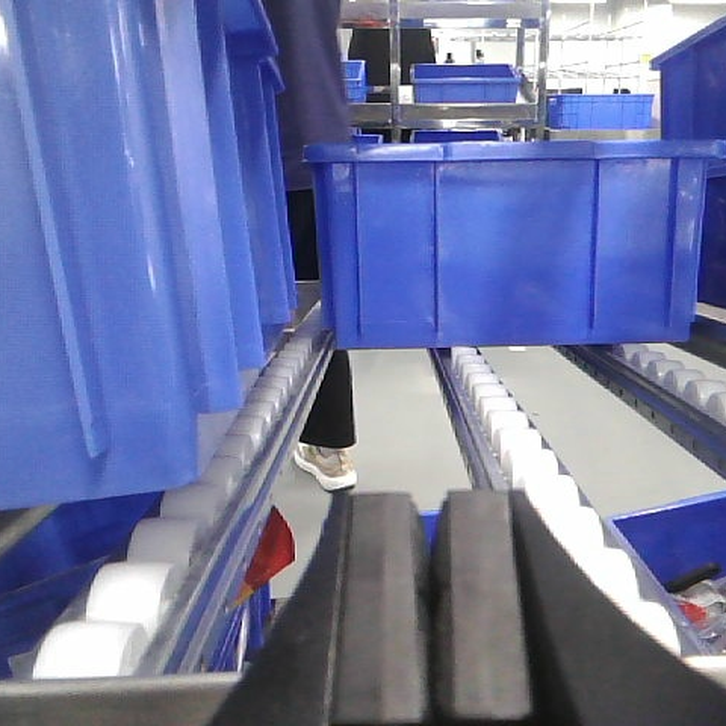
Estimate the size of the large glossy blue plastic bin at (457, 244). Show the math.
Physical size ≈ 32.0 cm
Edge pixels: (320, 247), (698, 239)
Size in the image = √((698 - 320)² + (247 - 239)²) = 378 px
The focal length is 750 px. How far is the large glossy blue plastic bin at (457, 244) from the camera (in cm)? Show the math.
Distance from the camera = focal length × physical size / size in the image = 750 × 32.0 / 378 = 63.5 cm
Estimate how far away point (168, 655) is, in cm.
24.4
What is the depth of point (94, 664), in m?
0.216
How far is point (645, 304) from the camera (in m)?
0.644
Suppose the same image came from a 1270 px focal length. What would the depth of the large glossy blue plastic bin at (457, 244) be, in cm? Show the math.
Distance from the camera = focal length × physical size / size in the image = 1270 × 32.0 / 378 = 107.5 cm
